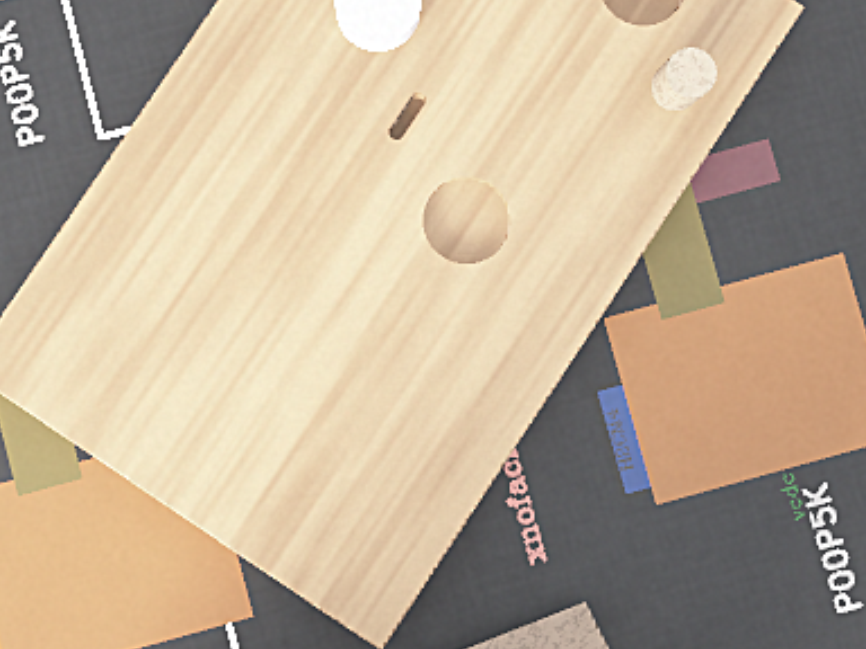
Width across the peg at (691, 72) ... 0.5 inches
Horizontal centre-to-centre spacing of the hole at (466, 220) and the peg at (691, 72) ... 2.5 inches
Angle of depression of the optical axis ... 87 deg
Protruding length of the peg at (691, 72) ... 0.6 inches
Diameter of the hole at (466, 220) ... 0.9 inches
